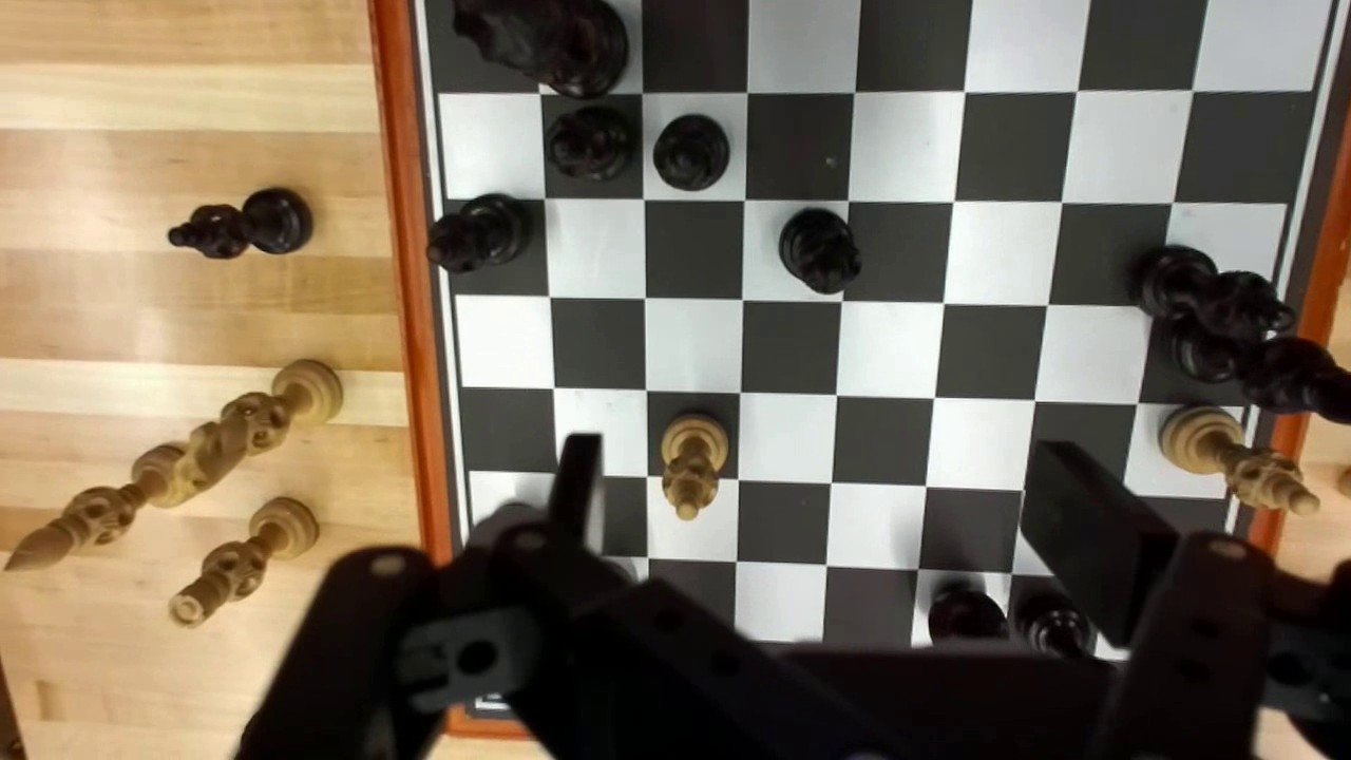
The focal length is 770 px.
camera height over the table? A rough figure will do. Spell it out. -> thirty-three centimetres
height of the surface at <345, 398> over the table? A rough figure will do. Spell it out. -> zero centimetres
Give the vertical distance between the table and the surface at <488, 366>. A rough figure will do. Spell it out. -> two centimetres
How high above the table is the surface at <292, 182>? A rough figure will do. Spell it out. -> zero centimetres
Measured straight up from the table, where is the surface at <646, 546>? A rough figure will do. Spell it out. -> two centimetres
